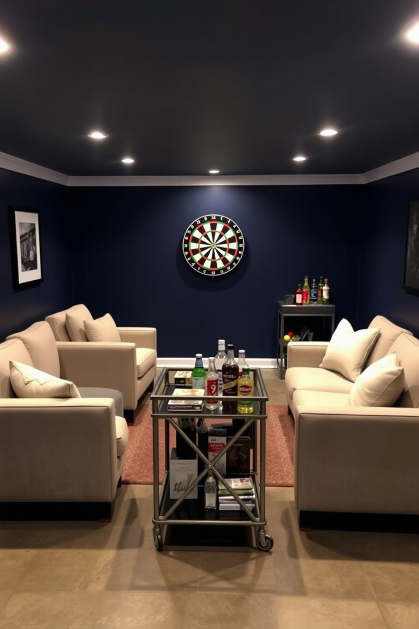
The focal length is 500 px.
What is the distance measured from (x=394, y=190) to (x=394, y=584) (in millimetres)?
3484

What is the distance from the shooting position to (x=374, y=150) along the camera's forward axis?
12.8 ft

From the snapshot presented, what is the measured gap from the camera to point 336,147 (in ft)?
12.3

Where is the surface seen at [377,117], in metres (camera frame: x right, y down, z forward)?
(0.94, -1.11, 2.79)

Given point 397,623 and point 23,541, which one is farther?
point 23,541

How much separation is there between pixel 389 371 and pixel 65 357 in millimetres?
2631

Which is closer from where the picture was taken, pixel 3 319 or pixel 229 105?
pixel 229 105

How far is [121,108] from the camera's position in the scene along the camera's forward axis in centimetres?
259

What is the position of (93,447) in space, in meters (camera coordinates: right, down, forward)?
(-0.62, 0.71, 2.65)

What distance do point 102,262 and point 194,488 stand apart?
3870 millimetres

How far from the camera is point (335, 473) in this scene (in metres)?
2.56

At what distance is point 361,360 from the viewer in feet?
12.4

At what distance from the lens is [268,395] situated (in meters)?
5.01

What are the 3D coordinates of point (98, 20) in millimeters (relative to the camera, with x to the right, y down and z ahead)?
(-345, -911, 1534)

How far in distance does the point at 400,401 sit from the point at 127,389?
223 cm

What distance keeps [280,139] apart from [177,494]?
2.40 meters

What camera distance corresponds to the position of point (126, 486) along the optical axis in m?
3.17

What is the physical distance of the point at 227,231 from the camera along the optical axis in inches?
226

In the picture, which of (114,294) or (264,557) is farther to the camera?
(114,294)

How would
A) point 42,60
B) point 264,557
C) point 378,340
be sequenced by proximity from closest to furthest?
1. point 42,60
2. point 264,557
3. point 378,340

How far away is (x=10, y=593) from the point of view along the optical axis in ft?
7.18

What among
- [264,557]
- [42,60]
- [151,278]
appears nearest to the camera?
[42,60]

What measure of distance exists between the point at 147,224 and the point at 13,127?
2845 mm
